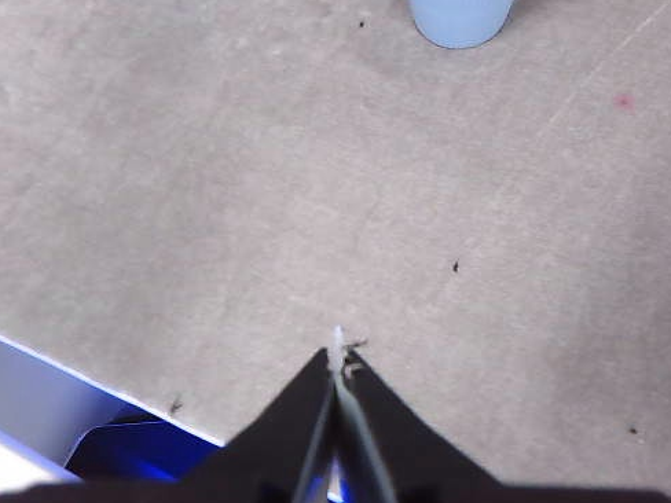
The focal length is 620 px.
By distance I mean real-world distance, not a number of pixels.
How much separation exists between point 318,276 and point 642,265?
0.168m

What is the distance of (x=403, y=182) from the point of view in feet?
1.142

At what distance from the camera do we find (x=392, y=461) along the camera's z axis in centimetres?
8.5

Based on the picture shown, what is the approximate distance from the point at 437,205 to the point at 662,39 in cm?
16.1

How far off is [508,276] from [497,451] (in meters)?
0.088

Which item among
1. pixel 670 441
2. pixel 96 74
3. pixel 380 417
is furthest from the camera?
pixel 96 74

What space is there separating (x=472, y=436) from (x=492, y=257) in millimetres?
92

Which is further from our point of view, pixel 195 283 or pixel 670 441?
pixel 195 283

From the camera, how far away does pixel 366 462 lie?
3.63 inches

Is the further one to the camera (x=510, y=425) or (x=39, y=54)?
(x=39, y=54)

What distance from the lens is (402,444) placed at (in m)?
0.090

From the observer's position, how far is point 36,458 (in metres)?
0.350

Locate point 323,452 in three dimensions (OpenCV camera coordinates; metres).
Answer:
(-0.002, 0.035, 0.109)

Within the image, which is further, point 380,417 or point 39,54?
point 39,54

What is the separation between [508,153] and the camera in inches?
13.58

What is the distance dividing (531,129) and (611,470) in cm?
18.1

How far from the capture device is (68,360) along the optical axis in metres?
0.341

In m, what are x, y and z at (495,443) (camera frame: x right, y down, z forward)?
(0.077, 0.093, 0.301)

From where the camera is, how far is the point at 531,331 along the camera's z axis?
31.5cm

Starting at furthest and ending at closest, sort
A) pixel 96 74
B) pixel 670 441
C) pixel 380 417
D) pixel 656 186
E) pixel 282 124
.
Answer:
pixel 96 74 > pixel 282 124 > pixel 656 186 > pixel 670 441 > pixel 380 417

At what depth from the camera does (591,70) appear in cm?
35.3

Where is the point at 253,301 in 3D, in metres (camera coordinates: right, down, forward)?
(-0.045, 0.027, 0.338)

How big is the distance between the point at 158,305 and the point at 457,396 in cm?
16.8
